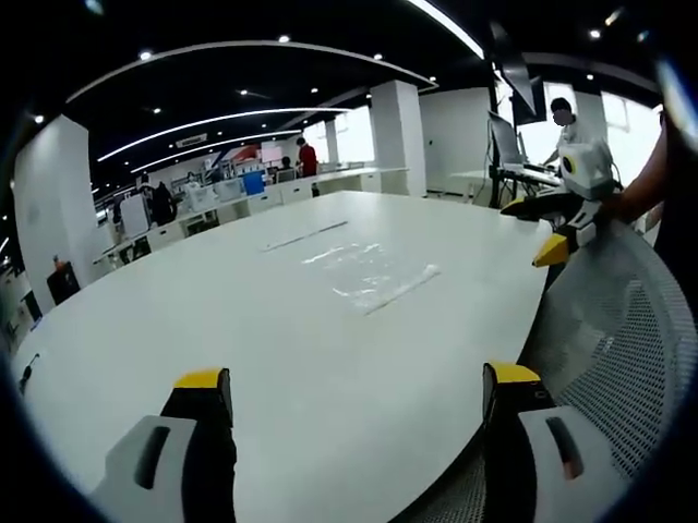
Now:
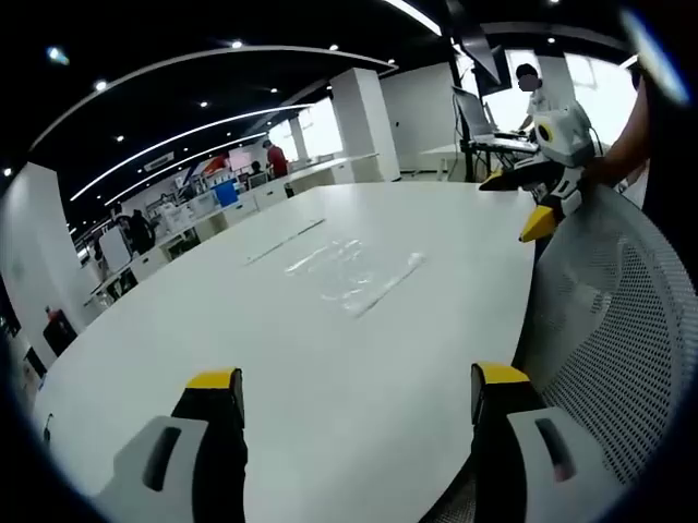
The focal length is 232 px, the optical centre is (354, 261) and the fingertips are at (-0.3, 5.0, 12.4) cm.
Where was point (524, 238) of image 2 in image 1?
[537, 262]
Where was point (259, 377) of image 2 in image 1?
[256, 364]
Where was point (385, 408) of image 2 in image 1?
[381, 406]
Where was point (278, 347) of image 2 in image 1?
[282, 335]
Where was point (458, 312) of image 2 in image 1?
[464, 325]
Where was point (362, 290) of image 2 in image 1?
[375, 291]
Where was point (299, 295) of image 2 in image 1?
[311, 288]
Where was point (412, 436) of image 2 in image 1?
[405, 436]
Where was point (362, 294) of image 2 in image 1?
[374, 294]
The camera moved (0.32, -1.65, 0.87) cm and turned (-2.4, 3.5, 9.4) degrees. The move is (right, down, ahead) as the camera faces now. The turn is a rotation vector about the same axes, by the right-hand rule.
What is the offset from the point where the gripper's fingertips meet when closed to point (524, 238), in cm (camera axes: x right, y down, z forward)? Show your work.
Match in image 1: (537, 262)
Lens distortion: too large to triangulate
Estimated depth ~ 19.4 cm
Right of the camera ~ 17.7 cm
Down from the camera ~ -2.4 cm
From the fingertips = (right, down, depth) - fingertips = (17.7, -2.4, 19.4) - (-0.3, 5.0, 12.4) = (18.0, -7.4, 7.0) cm
Is that point where the fingertips would close? no
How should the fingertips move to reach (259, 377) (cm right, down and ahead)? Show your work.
Match in image 1: (256, 364)
Lens distortion: too large to triangulate
Estimated depth ~ 23.8 cm
Right of the camera ~ -11.6 cm
Down from the camera ~ 14.1 cm
From the fingertips = (right, down, depth) - fingertips = (-11.6, 14.1, 23.8) - (-0.3, 5.0, 12.4) = (-11.3, 9.1, 11.4) cm
Is that point where the fingertips would close? no
